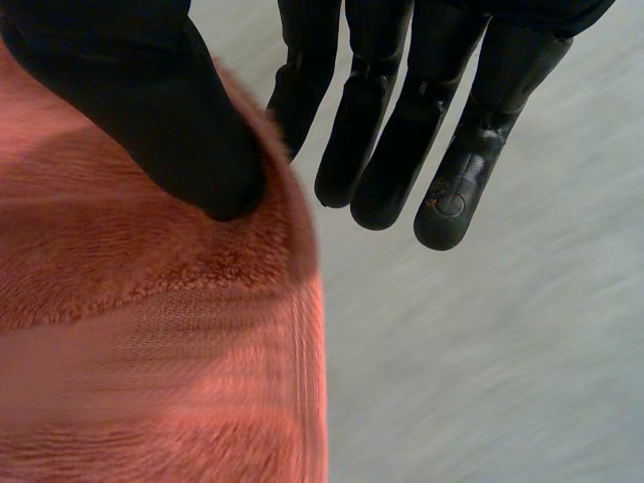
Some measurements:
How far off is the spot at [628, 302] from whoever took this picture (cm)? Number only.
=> 48
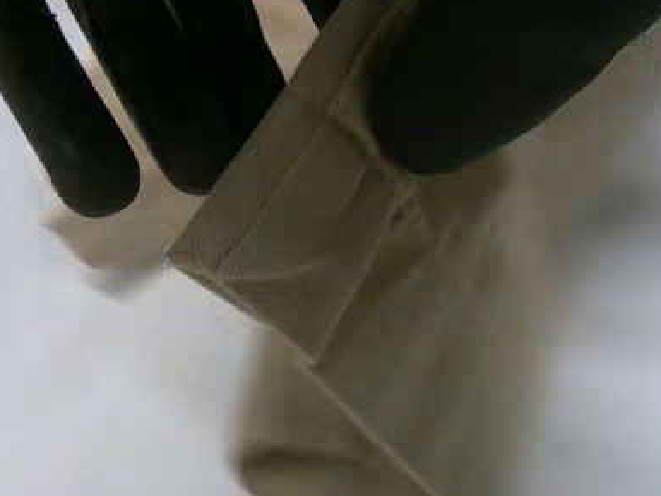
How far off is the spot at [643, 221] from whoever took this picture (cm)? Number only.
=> 27
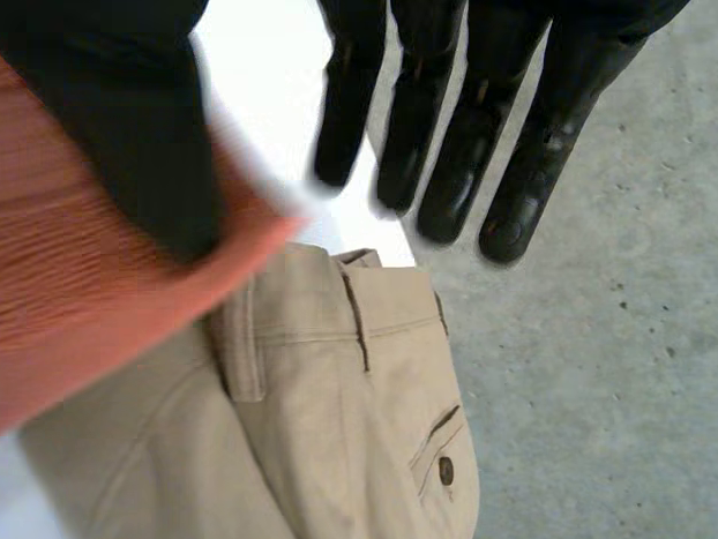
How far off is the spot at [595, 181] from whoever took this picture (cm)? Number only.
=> 47
